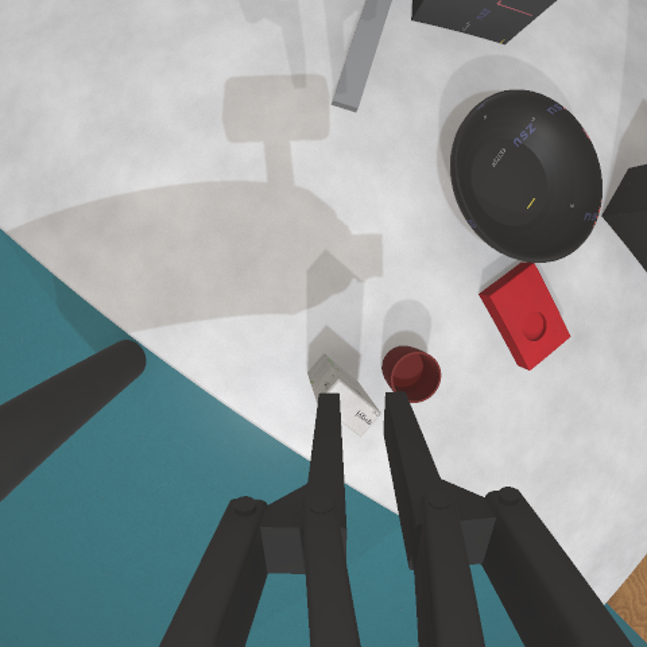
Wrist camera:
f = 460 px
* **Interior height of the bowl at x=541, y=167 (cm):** 3.2 centimeters
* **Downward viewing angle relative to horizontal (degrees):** 80°
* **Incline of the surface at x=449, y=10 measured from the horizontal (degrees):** 90°
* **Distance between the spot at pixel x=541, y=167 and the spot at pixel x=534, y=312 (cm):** 10.2 centimeters
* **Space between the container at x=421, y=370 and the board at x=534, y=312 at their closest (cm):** 5.4 centimeters
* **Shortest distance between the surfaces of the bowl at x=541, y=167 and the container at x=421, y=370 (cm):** 7.4 centimeters
